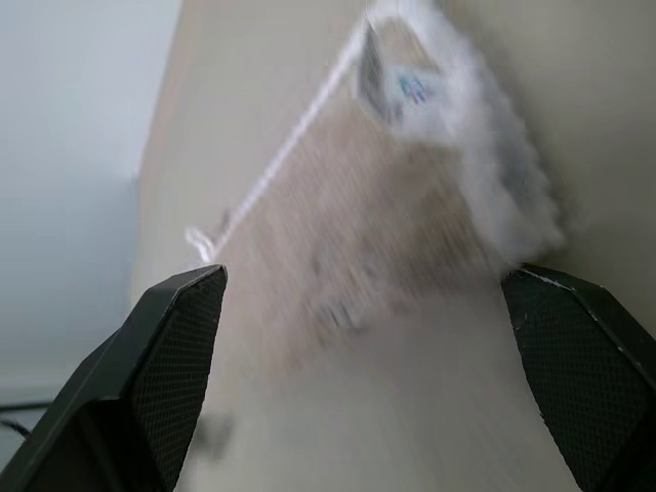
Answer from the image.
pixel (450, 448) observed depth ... 11 cm
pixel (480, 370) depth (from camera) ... 10 cm
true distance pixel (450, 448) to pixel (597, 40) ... 10 cm
